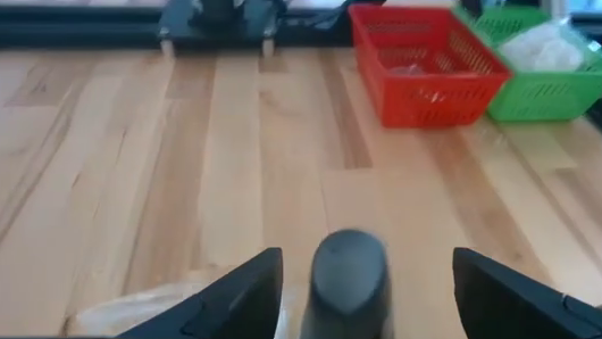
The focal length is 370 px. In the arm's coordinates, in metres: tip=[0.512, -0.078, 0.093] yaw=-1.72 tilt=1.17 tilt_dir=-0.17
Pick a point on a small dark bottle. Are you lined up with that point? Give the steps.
Small dark bottle: pixel (349, 299)
Where the gripper would land if it went straight down: (373, 264)
Offset right in the picture ~ -0.008 m
Offset up in the picture ~ -0.017 m
Picture right, in the arm's axes = (cos(yaw), sin(yaw)) = (cos(-1.72), sin(-1.72)) = (-0.149, -0.989)
Picture up, in the arm's axes = (-sin(yaw), cos(yaw)) = (0.989, -0.149)
Move = offset right * picture right + offset up * picture up = -0.008 * (-0.149, -0.989) + (-0.017) * (0.989, -0.149) = (-0.016, 0.010) m
Target = tip + move = (0.512, -0.078) + (-0.016, 0.010) = (0.496, -0.068) m
Length of the move = sqrt((-0.016)**2 + 0.010**2) = 0.019 m
Lined up (within 0.02 m)? 0.019 < 0.02, so yes
